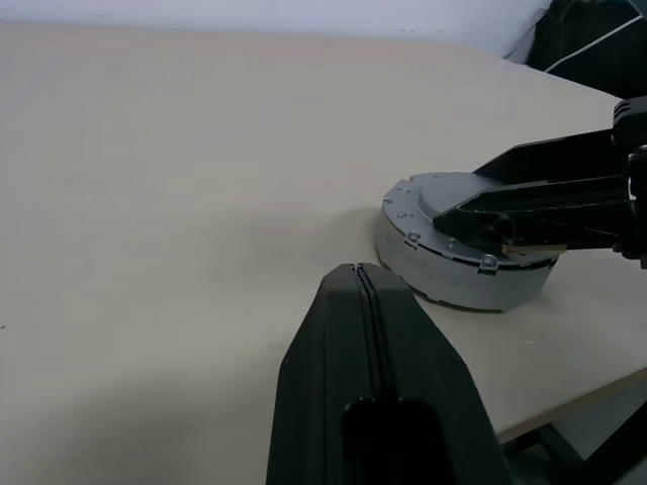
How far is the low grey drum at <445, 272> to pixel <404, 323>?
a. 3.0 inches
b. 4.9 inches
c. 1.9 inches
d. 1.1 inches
b
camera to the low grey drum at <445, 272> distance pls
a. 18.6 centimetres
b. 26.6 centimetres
a
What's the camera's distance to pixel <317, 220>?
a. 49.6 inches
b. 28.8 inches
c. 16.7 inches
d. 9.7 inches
d
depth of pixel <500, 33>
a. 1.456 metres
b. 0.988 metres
b
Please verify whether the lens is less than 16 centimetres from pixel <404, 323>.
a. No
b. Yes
b
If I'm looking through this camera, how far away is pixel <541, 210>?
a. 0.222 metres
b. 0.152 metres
b
